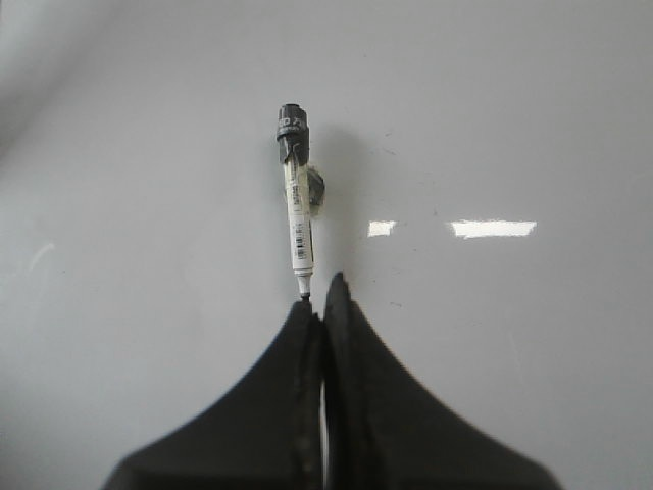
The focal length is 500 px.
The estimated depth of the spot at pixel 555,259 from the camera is 0.353 m.
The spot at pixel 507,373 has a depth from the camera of 0.347 m.
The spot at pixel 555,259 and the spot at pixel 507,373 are 0.086 m apart.
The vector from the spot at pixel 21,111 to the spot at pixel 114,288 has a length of 0.156 m.
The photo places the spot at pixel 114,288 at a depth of 0.367 m.
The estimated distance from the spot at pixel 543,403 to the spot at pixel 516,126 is 0.195 m.
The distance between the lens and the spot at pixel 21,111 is 0.387 m.
